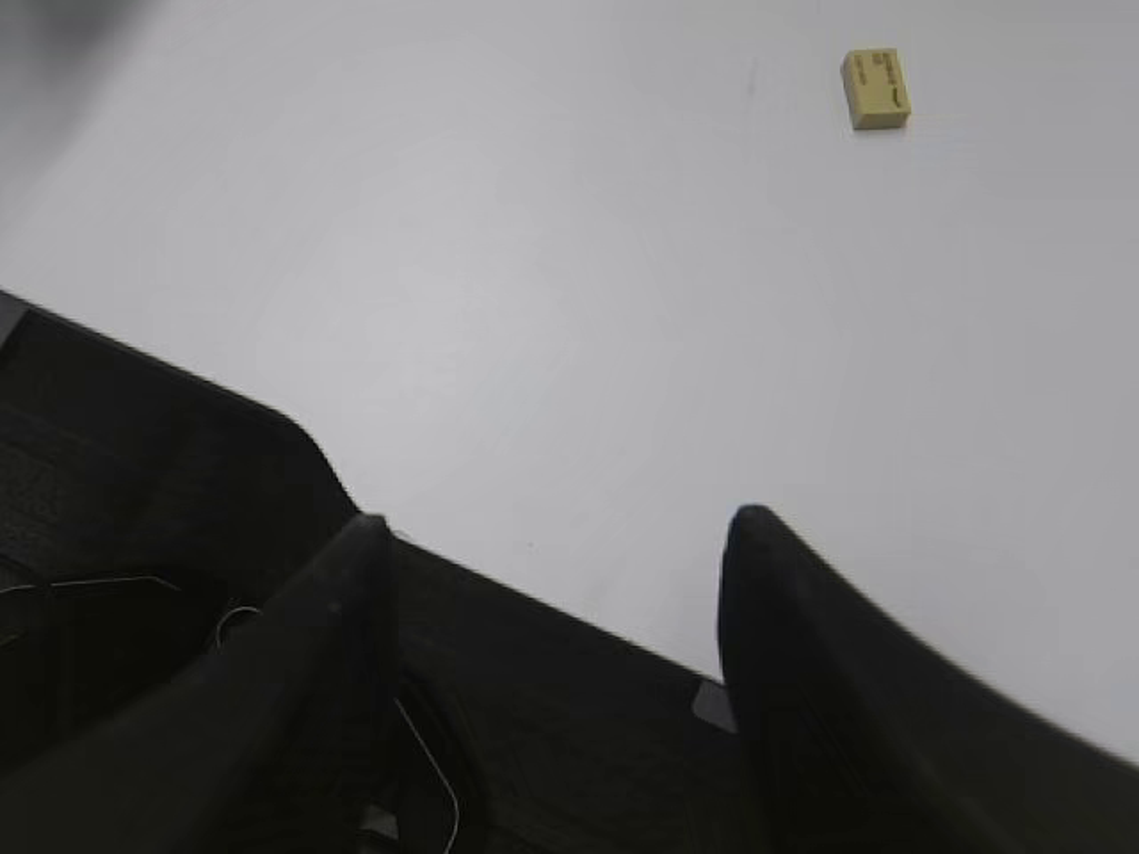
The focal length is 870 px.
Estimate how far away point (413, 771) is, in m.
0.875
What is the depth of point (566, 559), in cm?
31.0
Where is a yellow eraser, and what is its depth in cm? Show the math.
Position in the image: (876, 96)
Endpoints: (867, 49), (883, 126)
Apparent span = sqrt((883 - 867)^2 + (126 - 49)^2) = 79 px
Real span: about 3.4 cm
Distance = focal length * real span / apparent span = 870 * 3.4 / 79 = 37.4 cm
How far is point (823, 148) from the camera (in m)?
0.364
